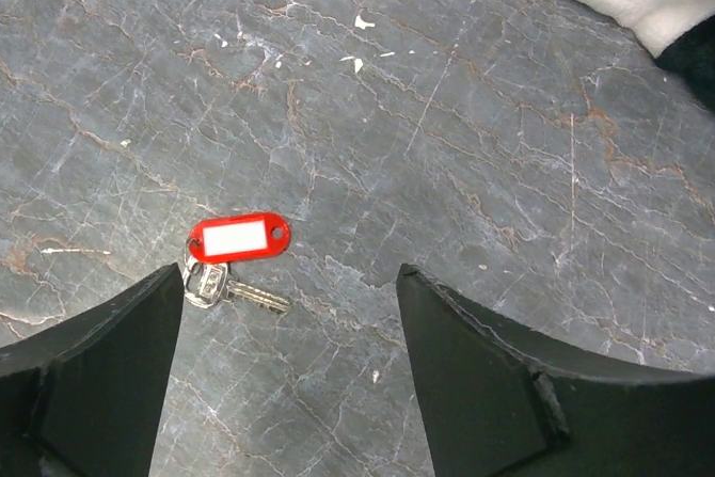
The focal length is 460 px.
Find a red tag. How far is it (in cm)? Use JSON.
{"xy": [241, 237], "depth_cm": 22.4}
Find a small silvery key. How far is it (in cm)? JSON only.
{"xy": [219, 287], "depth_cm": 22.1}
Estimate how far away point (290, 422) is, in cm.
21.1
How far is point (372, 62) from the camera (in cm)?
24.6
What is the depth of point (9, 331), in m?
0.216
